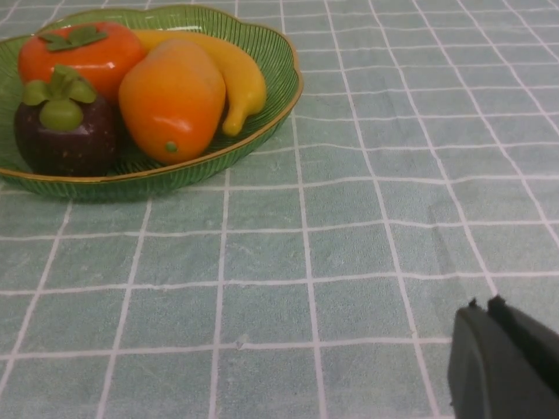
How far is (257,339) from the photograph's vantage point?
0.830 feet

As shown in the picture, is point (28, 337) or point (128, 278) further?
point (128, 278)

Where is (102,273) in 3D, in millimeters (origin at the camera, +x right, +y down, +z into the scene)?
(-96, 35, 287)

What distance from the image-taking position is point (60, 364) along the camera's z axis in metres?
0.246

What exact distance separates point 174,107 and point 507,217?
0.208 m

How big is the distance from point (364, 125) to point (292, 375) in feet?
0.712

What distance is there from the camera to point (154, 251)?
0.983 feet

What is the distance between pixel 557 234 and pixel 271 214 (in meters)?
0.166

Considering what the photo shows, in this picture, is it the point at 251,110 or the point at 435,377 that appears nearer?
the point at 435,377

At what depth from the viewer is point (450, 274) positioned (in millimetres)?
282

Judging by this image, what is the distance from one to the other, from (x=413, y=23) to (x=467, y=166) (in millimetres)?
238

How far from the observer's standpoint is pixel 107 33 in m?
0.374

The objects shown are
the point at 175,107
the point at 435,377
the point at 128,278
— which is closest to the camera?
the point at 435,377

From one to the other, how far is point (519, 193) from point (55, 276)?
27.9 cm

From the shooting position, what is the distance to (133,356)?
248mm

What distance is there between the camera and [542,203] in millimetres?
323

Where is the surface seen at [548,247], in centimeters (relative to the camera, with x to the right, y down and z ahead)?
(15.1, 2.1, 29.7)

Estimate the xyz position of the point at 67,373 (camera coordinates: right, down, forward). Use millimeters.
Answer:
(-97, 75, 242)

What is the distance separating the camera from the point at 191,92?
12.66 inches

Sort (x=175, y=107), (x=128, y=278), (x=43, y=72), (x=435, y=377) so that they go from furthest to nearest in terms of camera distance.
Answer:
(x=43, y=72)
(x=175, y=107)
(x=128, y=278)
(x=435, y=377)

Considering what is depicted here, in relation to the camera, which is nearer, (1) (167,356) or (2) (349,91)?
(1) (167,356)

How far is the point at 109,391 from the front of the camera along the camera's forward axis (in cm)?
23.4

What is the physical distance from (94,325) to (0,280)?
0.066 metres
